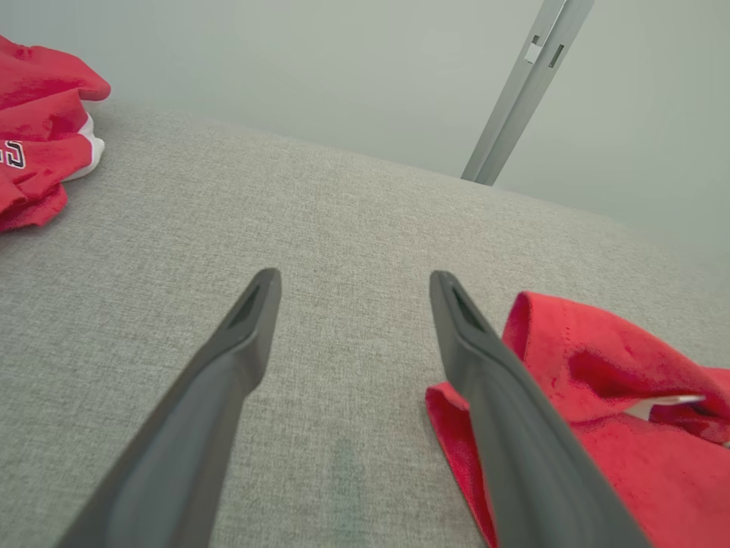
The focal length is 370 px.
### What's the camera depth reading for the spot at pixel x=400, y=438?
Around 0.162 meters.

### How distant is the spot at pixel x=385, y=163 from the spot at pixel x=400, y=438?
It comes to 0.298 meters.

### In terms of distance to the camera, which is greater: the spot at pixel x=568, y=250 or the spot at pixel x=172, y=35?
The spot at pixel x=172, y=35, I'd say.

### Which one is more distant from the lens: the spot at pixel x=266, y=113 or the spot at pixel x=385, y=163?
The spot at pixel x=266, y=113, it's more distant.

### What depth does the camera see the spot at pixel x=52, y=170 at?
0.198 meters or so.

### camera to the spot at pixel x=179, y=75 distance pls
About 0.585 meters from the camera.

